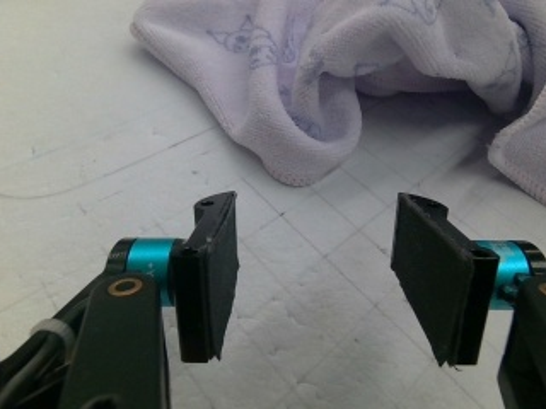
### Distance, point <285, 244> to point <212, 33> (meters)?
0.129

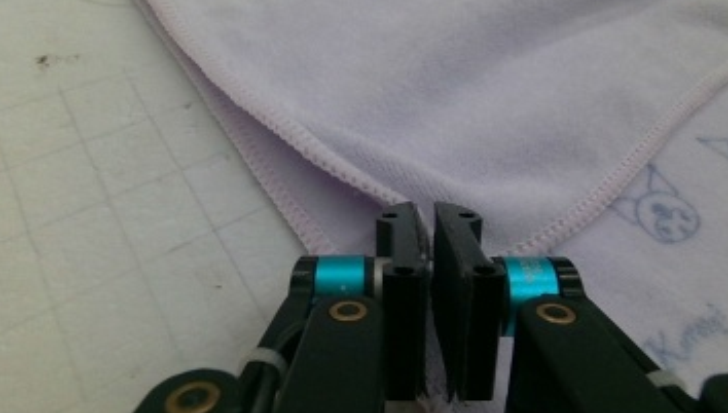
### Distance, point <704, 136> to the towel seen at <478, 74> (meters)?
0.085

